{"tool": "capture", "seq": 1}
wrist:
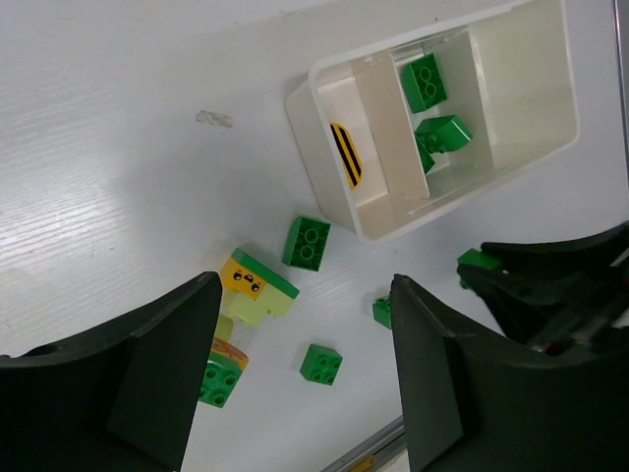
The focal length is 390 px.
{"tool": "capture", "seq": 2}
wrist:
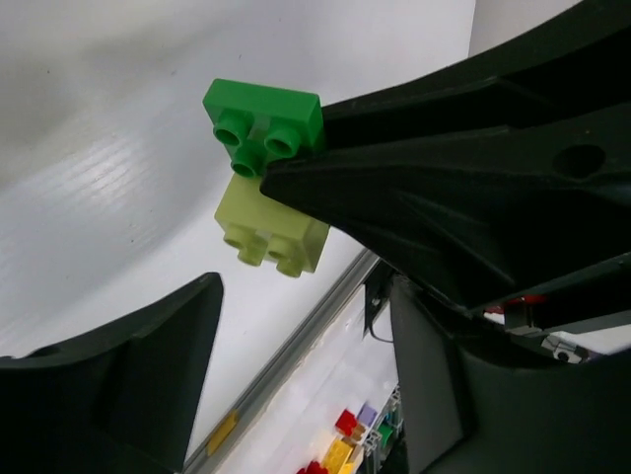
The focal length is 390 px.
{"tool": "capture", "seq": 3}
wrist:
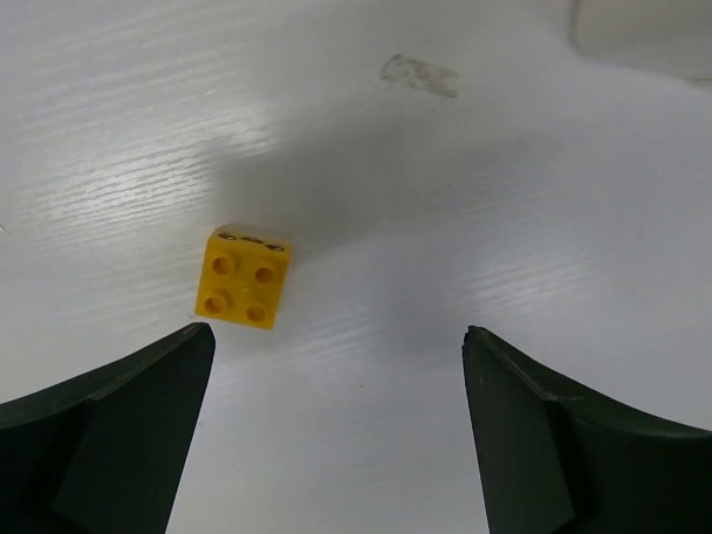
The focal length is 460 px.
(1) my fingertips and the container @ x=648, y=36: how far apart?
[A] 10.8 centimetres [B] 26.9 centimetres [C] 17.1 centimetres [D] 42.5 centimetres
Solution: C
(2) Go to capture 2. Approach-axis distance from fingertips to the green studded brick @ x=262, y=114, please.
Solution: 0.8 centimetres
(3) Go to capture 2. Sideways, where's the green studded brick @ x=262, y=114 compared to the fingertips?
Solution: Left: 0.8 centimetres
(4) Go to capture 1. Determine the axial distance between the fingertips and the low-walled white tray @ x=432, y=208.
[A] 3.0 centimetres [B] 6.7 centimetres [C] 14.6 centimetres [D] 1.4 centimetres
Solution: C
